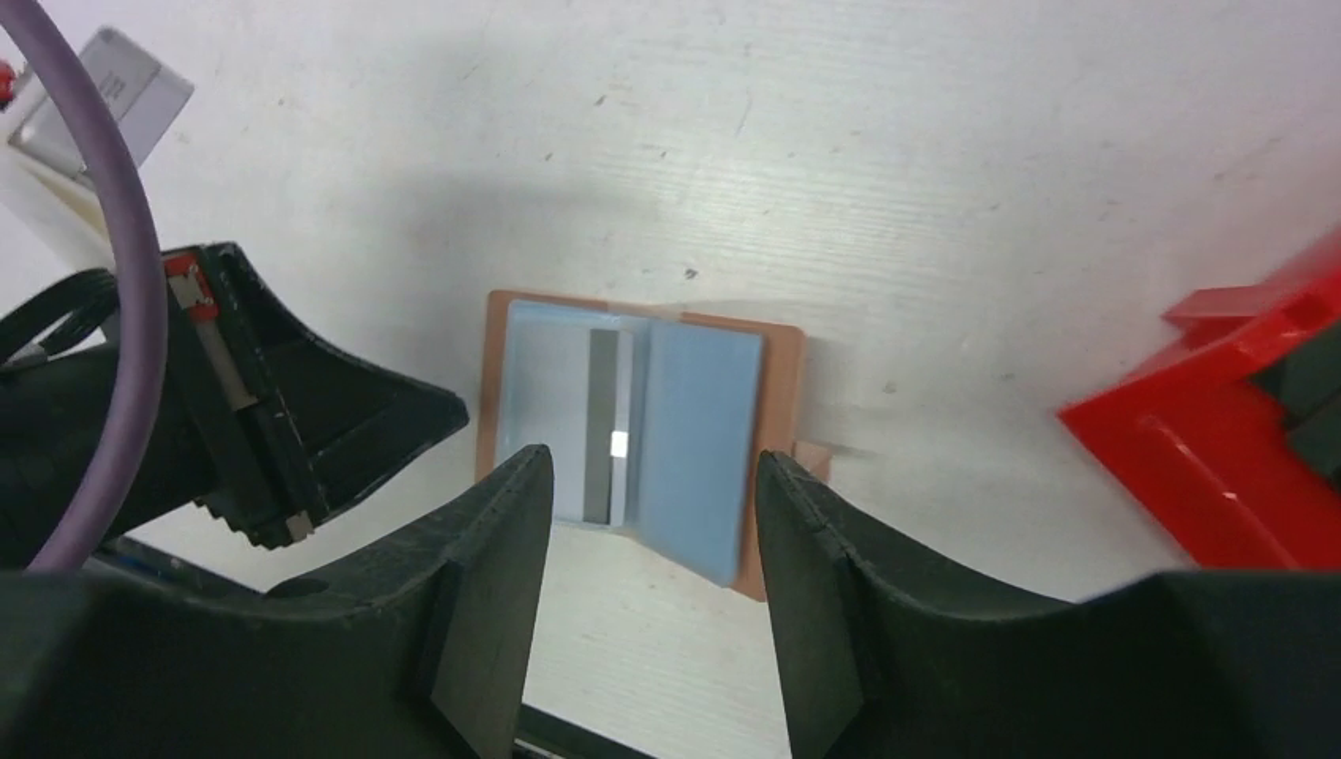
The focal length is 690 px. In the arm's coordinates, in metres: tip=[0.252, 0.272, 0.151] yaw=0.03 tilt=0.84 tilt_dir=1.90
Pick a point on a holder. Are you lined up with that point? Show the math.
Holder: at (695, 427)
Spot straight below the gripper: (749, 405)
Error right in the image ≈ -0.024 m
Error up in the image ≈ -0.011 m
Image right, in the arm's axes = (cos(yaw), sin(yaw)) = (cos(0.03), sin(0.03)) = (1.000, 0.030)
Image up, in the arm's axes = (-sin(yaw), cos(yaw)) = (-0.030, 1.000)
Move = error right * image right + error up * image up = -0.024 * (1.000, 0.030) + (-0.011) * (-0.030, 1.000) = (-0.024, -0.012) m
Goal = tip + move = (0.252, 0.272) + (-0.024, -0.012) = (0.228, 0.260) m
Length of the move = sqrt((-0.024)^2 + (-0.012)^2) = 0.027 m
Lined up (within 0.02 m)? 0.027 >= 0.02, so no
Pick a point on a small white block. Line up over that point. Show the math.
Small white block: at (119, 87)
Spot straight below the gripper: (749, 405)
Error right in the image ≈ -0.150 m
Error up in the image ≈ 0.094 m
Image right, in the arm's axes = (cos(yaw), sin(yaw)) = (cos(0.03), sin(0.03)) = (1.000, 0.030)
Image up, in the arm's axes = (-sin(yaw), cos(yaw)) = (-0.030, 1.000)
Move = error right * image right + error up * image up = -0.150 * (1.000, 0.030) + 0.094 * (-0.030, 1.000) = (-0.153, 0.089) m
Goal = tip + move = (0.252, 0.272) + (-0.153, 0.089) = (0.099, 0.361) m
Length of the move = sqrt((-0.153)^2 + 0.089^2) = 0.177 m
Lined up before the move (within 0.02 m)? 0.177 >= 0.02, so no
